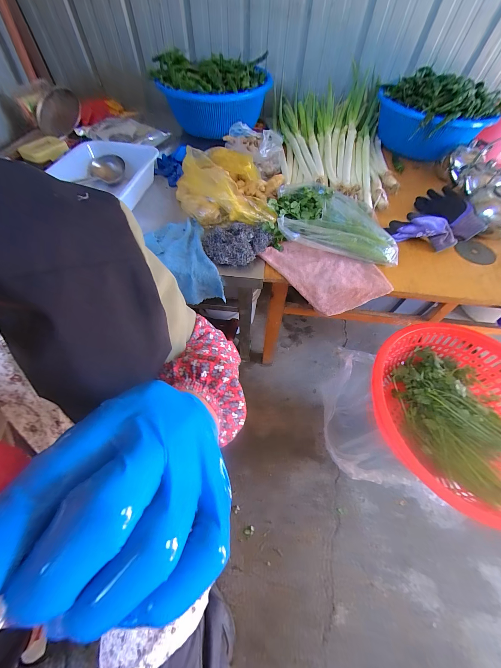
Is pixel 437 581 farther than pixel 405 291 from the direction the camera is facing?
Yes

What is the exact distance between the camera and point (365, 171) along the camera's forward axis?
2.932 feet

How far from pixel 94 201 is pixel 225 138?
853 mm

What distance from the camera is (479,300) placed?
0.592 metres

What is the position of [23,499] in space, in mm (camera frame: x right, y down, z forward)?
(-65, 47, 70)

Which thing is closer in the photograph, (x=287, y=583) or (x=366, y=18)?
(x=287, y=583)

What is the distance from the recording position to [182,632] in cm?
30.3

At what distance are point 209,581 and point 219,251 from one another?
0.587 meters

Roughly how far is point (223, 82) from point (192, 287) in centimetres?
79.0

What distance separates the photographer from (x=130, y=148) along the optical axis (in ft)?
2.563

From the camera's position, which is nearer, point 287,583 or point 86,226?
point 86,226

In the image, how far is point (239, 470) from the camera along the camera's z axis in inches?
32.87

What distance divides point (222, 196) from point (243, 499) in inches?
35.15

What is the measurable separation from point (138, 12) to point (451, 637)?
250.1 cm

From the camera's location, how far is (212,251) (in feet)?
1.973

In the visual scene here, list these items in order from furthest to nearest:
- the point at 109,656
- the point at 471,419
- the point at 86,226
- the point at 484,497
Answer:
the point at 471,419, the point at 484,497, the point at 109,656, the point at 86,226

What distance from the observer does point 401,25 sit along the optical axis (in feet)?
2.917

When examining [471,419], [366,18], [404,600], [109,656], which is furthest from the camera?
[366,18]

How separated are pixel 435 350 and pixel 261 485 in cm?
67.6

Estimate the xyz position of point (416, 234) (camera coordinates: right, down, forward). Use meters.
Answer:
(0.445, -0.268, 0.659)

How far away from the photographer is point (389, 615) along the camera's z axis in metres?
0.672

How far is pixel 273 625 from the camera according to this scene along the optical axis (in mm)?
650

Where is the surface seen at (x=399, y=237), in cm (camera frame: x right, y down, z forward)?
(40.9, -26.4, 67.5)
